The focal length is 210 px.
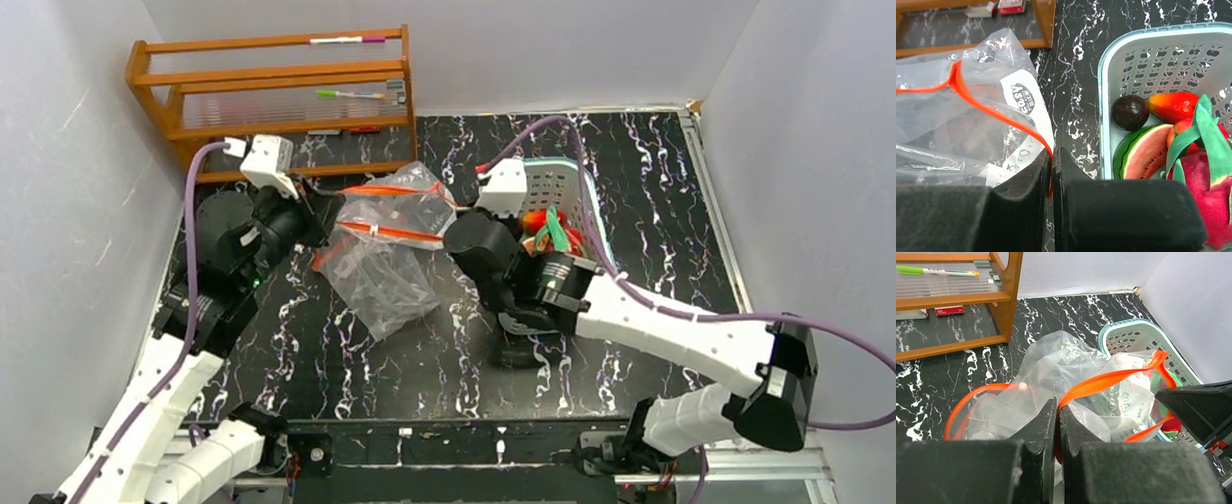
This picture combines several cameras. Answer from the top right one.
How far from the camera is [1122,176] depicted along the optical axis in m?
0.329

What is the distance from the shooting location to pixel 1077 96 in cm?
44.5

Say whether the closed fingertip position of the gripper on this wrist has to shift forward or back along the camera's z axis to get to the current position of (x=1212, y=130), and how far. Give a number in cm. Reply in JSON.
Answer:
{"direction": "forward", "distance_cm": 6.6}

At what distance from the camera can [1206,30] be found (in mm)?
253

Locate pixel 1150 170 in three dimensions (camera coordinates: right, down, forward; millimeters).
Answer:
(144, 70, 342)

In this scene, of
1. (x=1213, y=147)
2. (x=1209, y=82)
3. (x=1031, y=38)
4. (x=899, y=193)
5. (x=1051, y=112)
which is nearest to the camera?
(x=899, y=193)

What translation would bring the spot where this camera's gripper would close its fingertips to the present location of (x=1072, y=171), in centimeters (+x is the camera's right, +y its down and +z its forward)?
(1.2, 0.3, -5.2)

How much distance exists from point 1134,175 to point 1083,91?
8.11 inches

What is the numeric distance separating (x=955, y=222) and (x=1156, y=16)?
22.97 inches

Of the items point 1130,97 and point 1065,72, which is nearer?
point 1130,97

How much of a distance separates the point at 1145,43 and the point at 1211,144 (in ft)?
0.486

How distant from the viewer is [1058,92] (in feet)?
1.492

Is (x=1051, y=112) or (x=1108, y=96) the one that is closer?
(x=1108, y=96)

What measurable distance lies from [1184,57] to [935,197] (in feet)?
1.114

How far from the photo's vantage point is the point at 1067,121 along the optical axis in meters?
0.429

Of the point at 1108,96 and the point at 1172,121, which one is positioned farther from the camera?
the point at 1172,121

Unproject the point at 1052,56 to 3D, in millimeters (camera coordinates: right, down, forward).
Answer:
(-28, -170, 491)

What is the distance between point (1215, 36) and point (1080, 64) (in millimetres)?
266

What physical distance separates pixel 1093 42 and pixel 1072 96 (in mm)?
151

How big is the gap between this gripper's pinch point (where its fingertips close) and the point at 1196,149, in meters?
0.188

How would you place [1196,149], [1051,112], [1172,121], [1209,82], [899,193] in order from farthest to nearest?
[1051,112] > [1172,121] > [1209,82] > [1196,149] > [899,193]

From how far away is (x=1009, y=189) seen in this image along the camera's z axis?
74 millimetres

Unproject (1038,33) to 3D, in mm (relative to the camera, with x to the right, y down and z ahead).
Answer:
(-66, -240, 522)

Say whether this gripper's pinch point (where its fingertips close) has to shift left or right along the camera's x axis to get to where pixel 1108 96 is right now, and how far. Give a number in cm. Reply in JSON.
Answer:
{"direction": "right", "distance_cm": 6.2}

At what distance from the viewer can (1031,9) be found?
553 mm

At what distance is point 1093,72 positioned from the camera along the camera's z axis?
0.460 metres

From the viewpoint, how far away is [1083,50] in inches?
19.07
